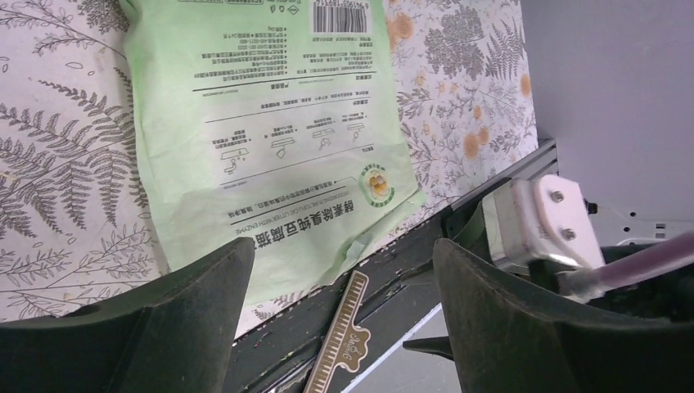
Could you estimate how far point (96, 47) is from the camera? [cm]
23.7 centimeters
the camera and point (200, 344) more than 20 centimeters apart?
No
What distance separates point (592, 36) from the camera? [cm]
60.5 centimeters
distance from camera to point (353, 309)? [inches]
14.8 inches
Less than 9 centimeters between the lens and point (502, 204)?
No
